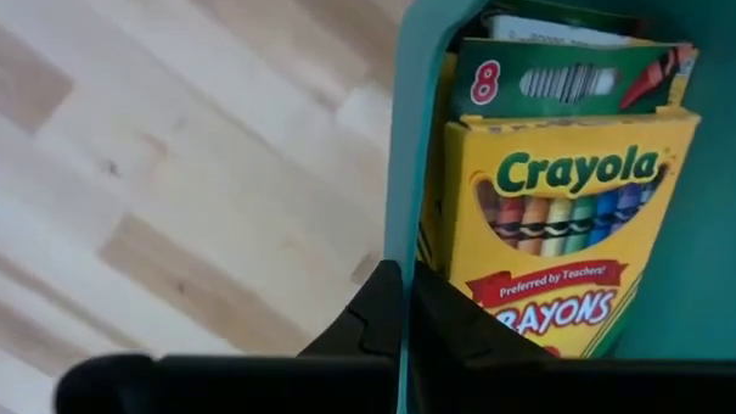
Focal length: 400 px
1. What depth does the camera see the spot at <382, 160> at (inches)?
about 11.5 in
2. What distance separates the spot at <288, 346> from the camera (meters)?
about 0.295 m
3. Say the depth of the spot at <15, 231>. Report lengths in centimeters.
about 26.1 cm
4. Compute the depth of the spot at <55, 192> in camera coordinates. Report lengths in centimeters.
about 26.3 cm
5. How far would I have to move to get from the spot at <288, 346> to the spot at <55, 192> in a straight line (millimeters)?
about 192 mm
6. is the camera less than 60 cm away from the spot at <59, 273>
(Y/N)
Y
